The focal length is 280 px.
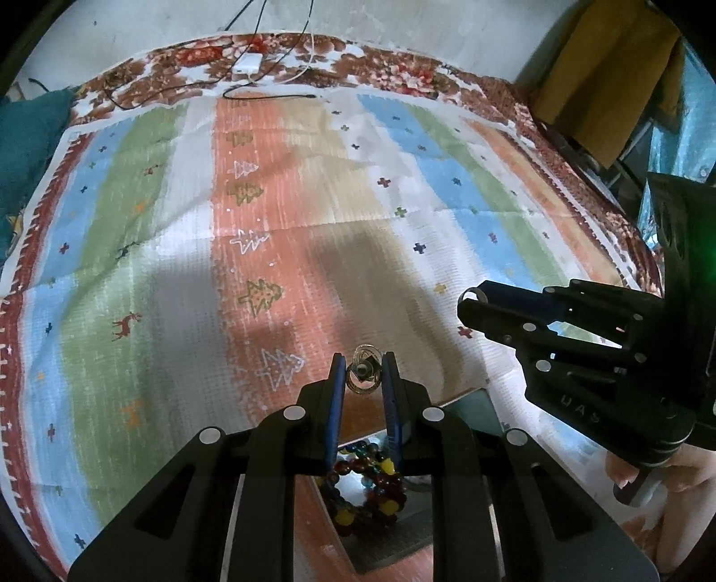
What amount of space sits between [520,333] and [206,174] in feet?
1.248

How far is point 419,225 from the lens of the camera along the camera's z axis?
1.136ft

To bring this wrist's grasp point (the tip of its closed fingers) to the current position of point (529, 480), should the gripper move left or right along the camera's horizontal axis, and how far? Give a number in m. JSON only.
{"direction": "right", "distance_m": 0.041}

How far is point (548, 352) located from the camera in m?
0.101

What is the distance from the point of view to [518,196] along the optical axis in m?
0.500

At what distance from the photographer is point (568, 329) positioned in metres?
0.345

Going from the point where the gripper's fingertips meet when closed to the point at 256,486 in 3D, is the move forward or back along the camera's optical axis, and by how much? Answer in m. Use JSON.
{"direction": "back", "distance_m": 0.082}

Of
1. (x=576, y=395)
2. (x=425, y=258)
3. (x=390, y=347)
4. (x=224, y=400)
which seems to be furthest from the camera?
(x=425, y=258)

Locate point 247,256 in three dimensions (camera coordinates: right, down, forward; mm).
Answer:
(-117, -39, 260)

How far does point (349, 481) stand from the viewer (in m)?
0.185

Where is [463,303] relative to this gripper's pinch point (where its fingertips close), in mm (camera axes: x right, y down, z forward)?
(59, -30, 23)

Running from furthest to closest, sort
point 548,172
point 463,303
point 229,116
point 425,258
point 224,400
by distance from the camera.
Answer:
point 548,172 > point 229,116 > point 425,258 > point 224,400 > point 463,303

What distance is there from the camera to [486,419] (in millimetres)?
186

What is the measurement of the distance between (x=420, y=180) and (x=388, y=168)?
53 mm

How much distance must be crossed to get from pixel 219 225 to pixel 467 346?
0.295 meters

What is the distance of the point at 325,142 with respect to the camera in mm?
396

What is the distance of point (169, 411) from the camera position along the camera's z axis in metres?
0.169

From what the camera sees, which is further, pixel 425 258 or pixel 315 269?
pixel 425 258

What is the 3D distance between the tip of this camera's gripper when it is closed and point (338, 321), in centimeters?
12.8

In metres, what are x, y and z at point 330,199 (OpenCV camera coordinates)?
(-0.040, -0.120, 0.328)

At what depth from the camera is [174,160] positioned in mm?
293

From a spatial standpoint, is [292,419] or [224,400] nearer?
[292,419]

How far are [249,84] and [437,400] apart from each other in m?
0.699

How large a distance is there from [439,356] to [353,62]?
81.9cm

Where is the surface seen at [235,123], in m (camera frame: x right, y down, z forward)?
(-0.214, -0.288, 0.359)

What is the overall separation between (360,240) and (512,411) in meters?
0.258

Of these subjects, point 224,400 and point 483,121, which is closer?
point 224,400
